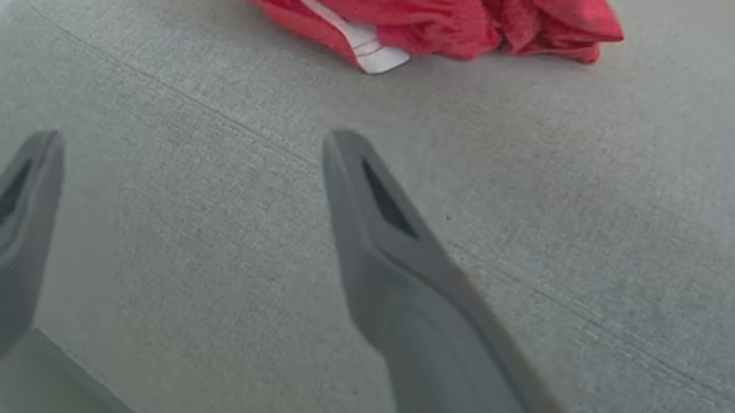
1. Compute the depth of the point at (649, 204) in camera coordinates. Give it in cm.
I'd say 34.9 centimetres.
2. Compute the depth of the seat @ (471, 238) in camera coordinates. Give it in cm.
I'd say 32.3 centimetres.
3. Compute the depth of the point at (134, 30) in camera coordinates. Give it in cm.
I'd say 35.6 centimetres.
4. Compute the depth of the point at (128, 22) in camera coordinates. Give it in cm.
I'd say 36.0 centimetres.
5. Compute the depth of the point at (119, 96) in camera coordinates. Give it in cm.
I'd say 34.3 centimetres.
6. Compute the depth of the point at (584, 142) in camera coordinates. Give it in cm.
I'd say 37.1 centimetres.
